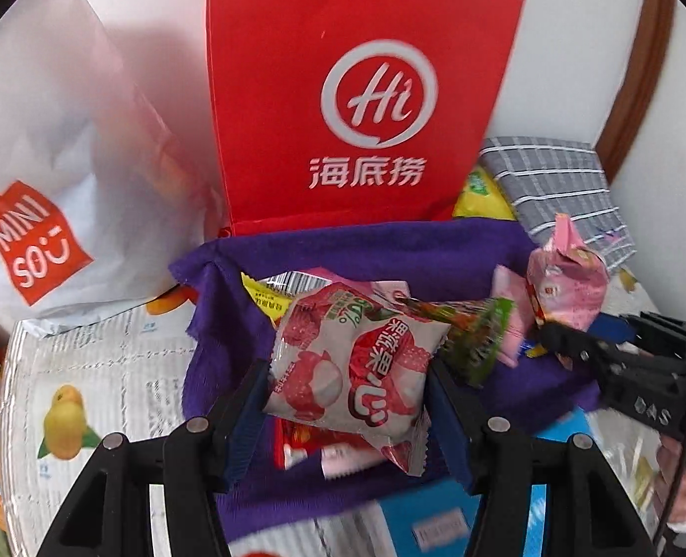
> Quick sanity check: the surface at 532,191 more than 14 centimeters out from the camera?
yes
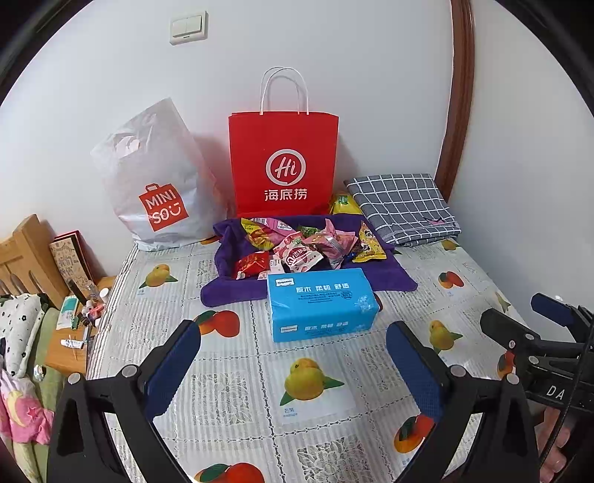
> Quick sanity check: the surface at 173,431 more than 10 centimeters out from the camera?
yes
